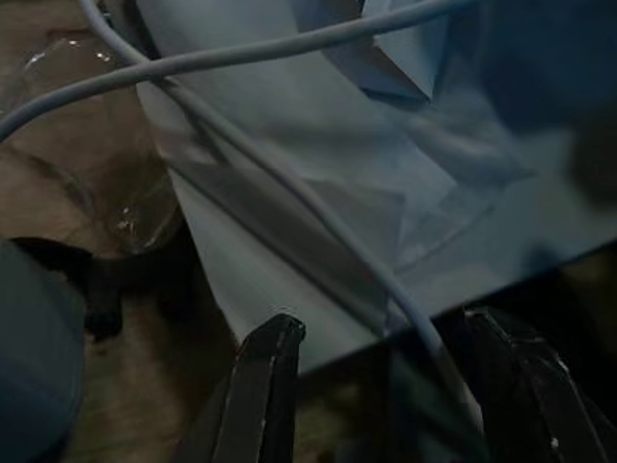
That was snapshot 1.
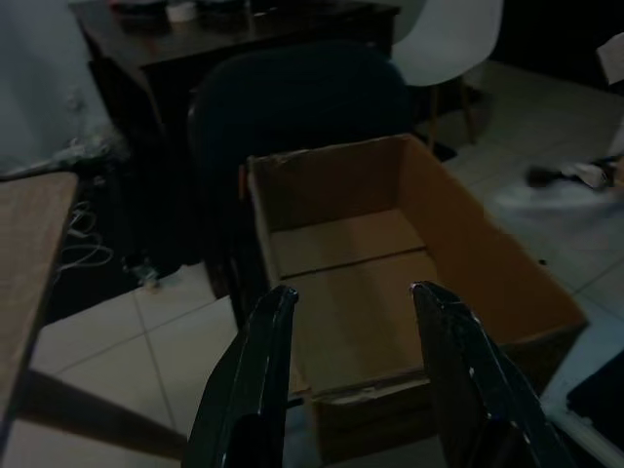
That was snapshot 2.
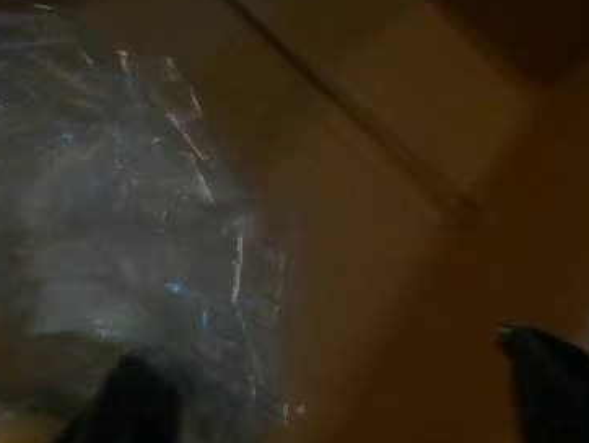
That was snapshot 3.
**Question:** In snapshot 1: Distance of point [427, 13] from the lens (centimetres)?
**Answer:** 11.2 cm

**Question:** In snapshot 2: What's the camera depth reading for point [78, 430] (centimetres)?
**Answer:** 47.8 cm

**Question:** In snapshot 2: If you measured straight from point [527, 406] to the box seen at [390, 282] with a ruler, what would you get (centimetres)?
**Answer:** 63.1 cm

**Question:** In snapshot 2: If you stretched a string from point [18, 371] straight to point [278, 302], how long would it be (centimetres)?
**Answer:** 24.4 cm

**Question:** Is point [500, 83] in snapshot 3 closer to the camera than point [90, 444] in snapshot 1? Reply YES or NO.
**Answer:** NO

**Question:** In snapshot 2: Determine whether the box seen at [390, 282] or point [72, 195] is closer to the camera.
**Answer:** point [72, 195]

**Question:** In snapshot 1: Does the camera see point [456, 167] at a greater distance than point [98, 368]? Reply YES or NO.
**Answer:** NO

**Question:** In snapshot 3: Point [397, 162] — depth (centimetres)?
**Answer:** 43.6 cm

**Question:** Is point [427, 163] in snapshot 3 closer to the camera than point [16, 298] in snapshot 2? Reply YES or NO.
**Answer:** NO

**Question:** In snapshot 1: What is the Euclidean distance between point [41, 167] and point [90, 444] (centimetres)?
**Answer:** 10.7 cm

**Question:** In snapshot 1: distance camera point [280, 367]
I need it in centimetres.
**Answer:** 8.7 cm

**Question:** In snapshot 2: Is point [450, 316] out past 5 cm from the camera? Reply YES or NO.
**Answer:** YES

